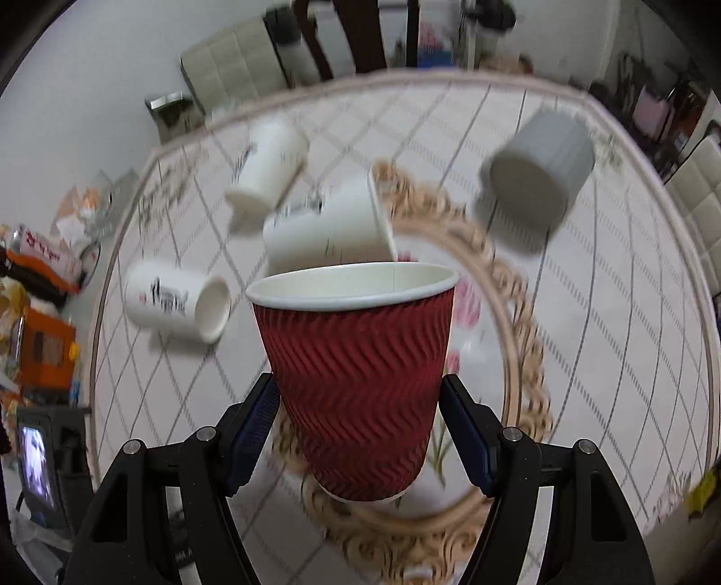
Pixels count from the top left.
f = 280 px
camera proximity pixel (546, 281) vs pixel (371, 199): pixel (371, 199)
camera range to pixel (146, 279): 7.3 inches
camera-to-pixel (442, 250) distance: 8.6 inches
